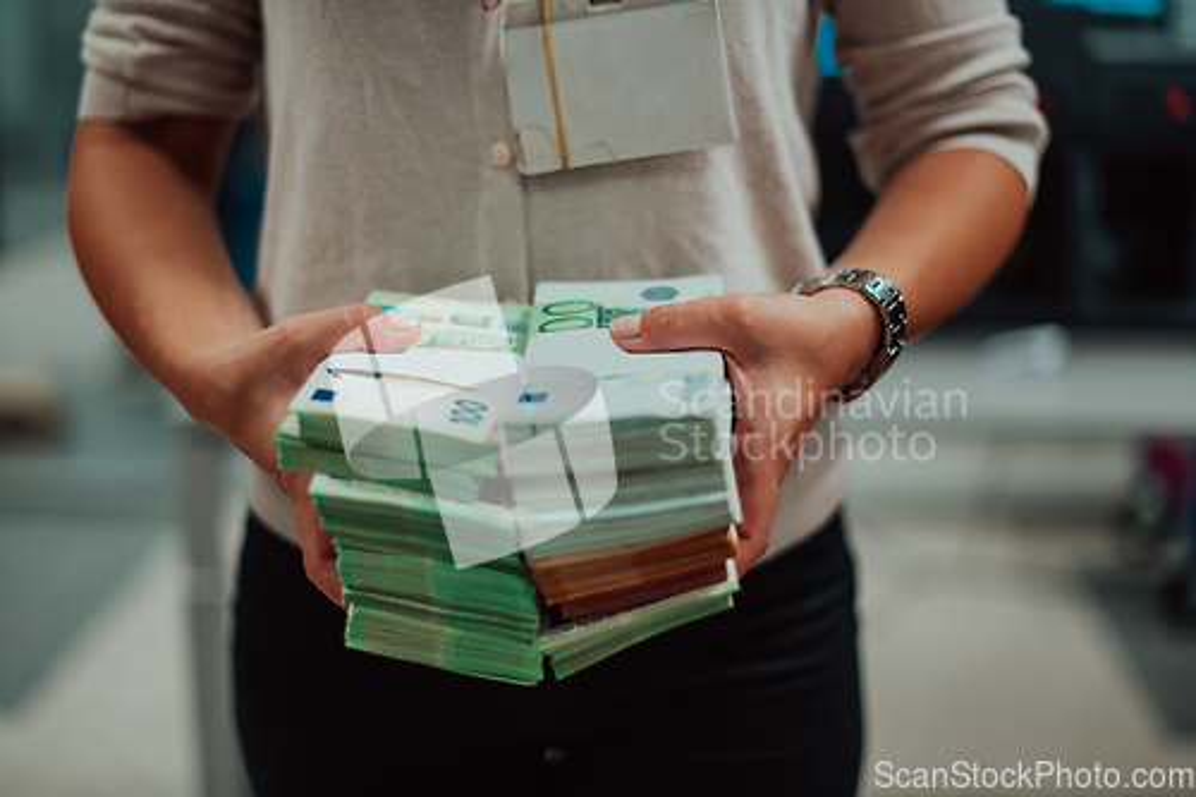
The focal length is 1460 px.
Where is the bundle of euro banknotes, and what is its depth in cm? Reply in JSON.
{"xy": [522, 482], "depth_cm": 69.1}
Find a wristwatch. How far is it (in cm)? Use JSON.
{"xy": [886, 312], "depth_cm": 77.3}
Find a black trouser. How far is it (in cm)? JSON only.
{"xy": [575, 724], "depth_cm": 80.7}
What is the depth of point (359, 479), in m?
0.712
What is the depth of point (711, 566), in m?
0.714
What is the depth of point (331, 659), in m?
0.821
